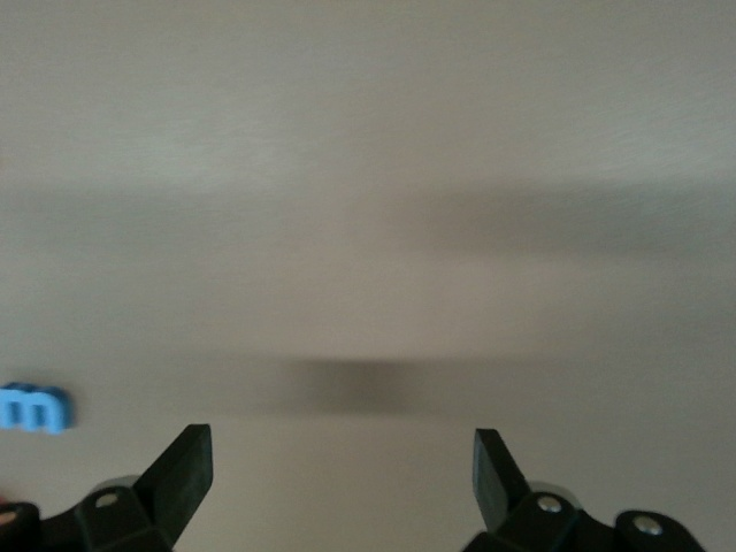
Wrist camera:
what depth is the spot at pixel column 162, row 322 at About 22.4 cm from the camera.
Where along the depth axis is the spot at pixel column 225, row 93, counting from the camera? The spot at pixel column 225, row 93 sits about 19.8 cm away.
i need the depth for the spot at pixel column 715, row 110 It's roughly 18.3 cm from the lens.
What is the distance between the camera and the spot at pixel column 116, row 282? Its depth is about 22.1 cm.
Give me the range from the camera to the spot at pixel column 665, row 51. Around 18.0 cm.
